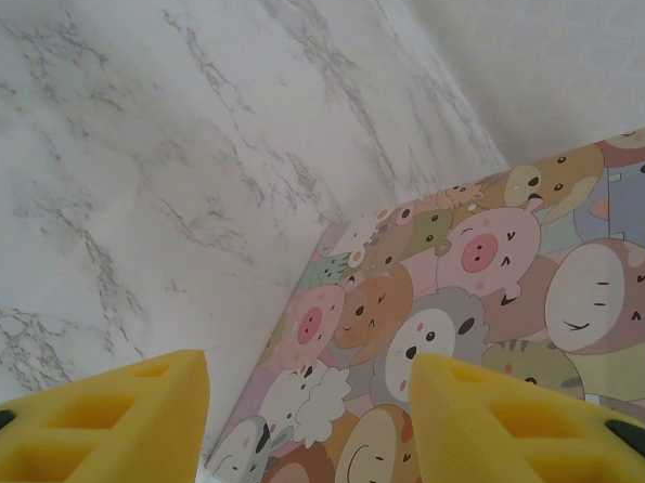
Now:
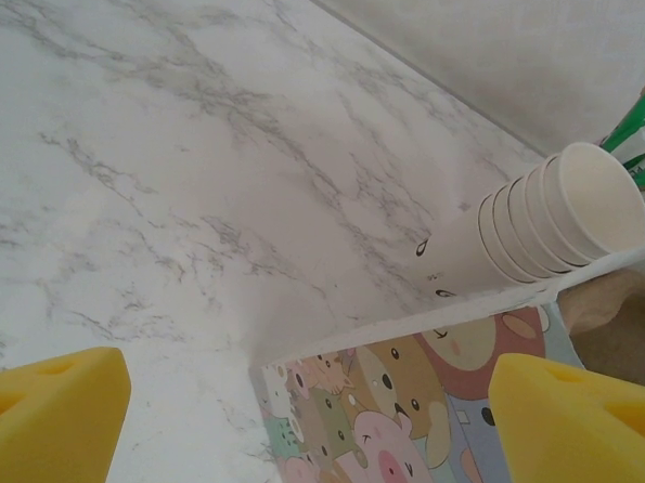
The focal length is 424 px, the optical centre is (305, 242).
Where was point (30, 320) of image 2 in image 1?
[121, 191]
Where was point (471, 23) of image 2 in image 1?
[526, 72]
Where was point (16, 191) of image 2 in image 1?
[132, 57]
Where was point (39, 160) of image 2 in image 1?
[158, 36]
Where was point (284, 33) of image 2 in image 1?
[377, 16]
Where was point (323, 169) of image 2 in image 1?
[386, 151]
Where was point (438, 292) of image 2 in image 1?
hidden
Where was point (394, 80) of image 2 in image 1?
[448, 98]
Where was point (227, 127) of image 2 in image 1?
[320, 79]
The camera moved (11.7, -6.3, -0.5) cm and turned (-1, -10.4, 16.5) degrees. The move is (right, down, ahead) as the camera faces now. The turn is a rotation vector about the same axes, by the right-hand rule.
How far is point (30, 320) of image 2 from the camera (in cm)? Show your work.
Same point in image 1: (121, 191)
Lens distortion: small
Without the rotation = (121, 191) rotated by (1, 10.4, -16.5) degrees = (198, 227)
Shift in x = 198 − 30 = 168 px
Pixels from centre = 198 − 305 = -107 px
Depth = (focal length × move right − pixels from centre × move ahead) ÷ shift = (424 × 11.7 − (-107) × (-0.5)) ÷ 168 = (4960.8 − 53.5) ÷ 168 = 4907.3 ÷ 168 = 29.2 cm
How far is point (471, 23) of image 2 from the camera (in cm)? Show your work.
Same point in image 1: (526, 72)
Lens distortion: small
Without the rotation = (526, 72) rotated by (1, 10.4, -16.5) degrees = (568, -30)
Shift in x = 568 − 471 = 97 px
Pixels from centre = 568 − 305 = 263 px
Depth = (focal length × move right − pixels from centre × move ahead) ÷ shift = (424 × 11.7 − 263 × (-0.5)) ÷ 97 = (4960.8 − (-131.5)) ÷ 97 = 5092.3 ÷ 97 = 52.5 cm
